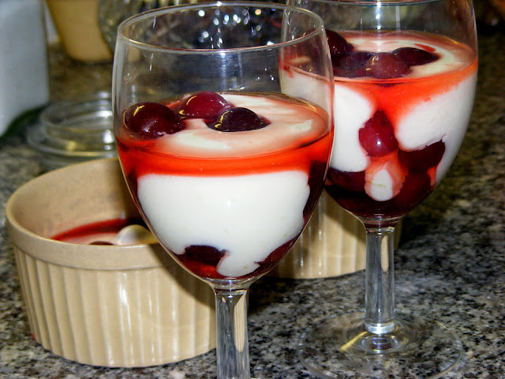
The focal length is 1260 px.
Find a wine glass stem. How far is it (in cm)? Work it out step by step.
Location: (379, 280)
Edges: (379, 227), (379, 333)
Size in the image = 333 - 227 = 106 px
True size ≈ 4.3 cm
Distance = focal length * true size / size in the image = 1260 * 4.3 / 106 = 51.1 cm
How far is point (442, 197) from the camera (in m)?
0.632
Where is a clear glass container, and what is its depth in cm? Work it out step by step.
Location: (74, 131)
Edges: (33, 148), (111, 117)
Size in the image = sqrt((111 - 33)^2 + (148 - 117)^2) = 84 px
True size ≈ 4.5 cm
Distance = focal length * true size / size in the image = 1260 * 4.5 / 84 = 67.5 cm
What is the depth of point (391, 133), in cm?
45.4
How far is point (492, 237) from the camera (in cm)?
58.5
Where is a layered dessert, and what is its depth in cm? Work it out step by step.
Location: (225, 175)
Edges: (122, 167), (321, 183)
Size in the image = sqrt((321 - 122)^2 + (183 - 167)^2) = 200 px
True size ≈ 6.5 cm
Distance = focal length * true size / size in the image = 1260 * 6.5 / 200 = 41.0 cm
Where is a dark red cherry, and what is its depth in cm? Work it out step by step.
Location: (238, 121)
Edges: (207, 124), (267, 120)
Size in the image = sqrt((267 - 207)^2 + (124 - 120)^2) = 60 px
True size ≈ 2.0 cm
Distance = focal length * true size / size in the image = 1260 * 2.0 / 60 = 42.0 cm
